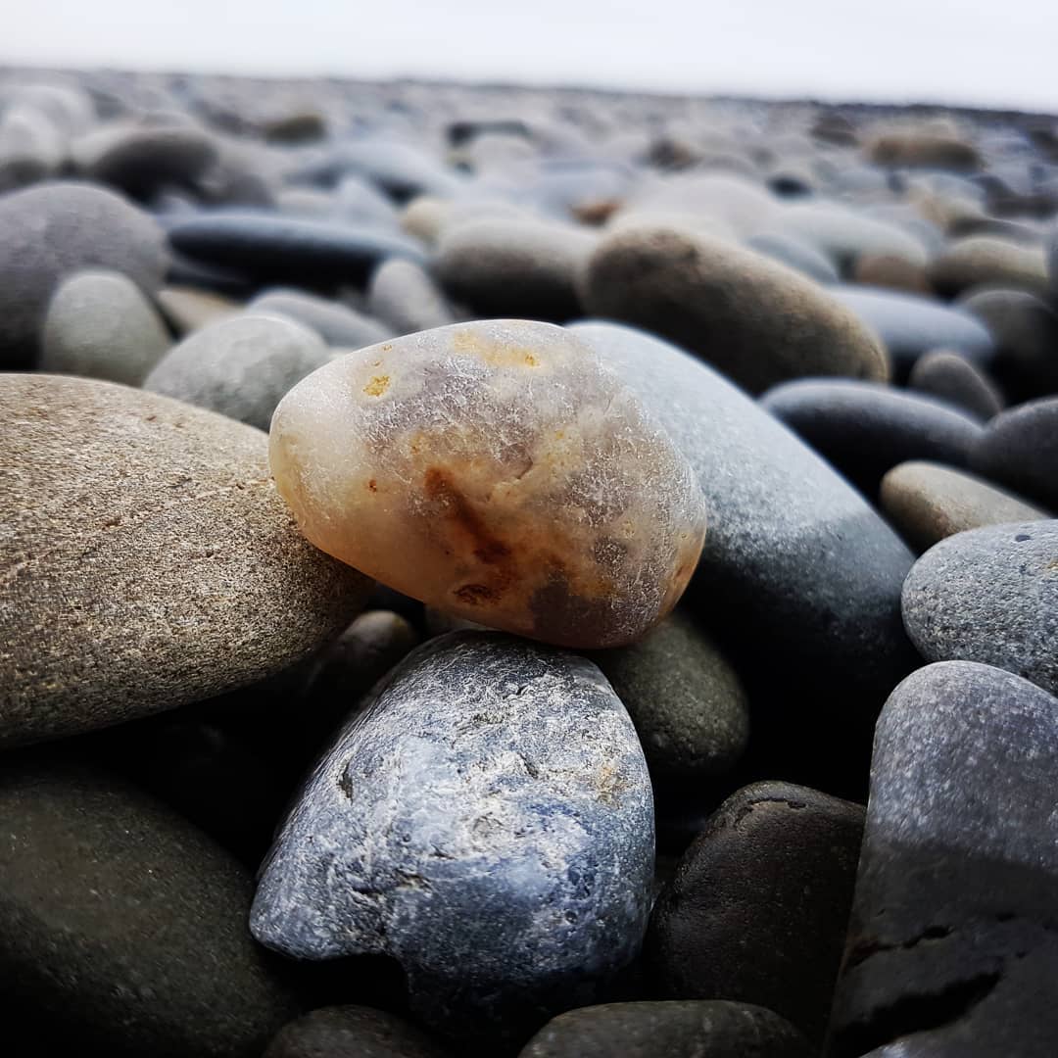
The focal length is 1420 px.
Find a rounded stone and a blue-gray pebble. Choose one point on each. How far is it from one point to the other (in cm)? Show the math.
Rounded stone: at (493, 479), depth ~ 16.6 cm
Blue-gray pebble: at (473, 835), depth ~ 15.7 cm
Difference across the image ~ 4.0 cm
Depth difference = 16.6 - 15.7 = 0.9 cm
Distance = sqrt(difference across the image**2 + depth difference**2) = sqrt(4.0**2 + 0.9**2) = 4.1 cm
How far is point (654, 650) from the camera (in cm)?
19.2
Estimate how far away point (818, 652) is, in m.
0.199
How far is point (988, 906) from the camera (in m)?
0.148
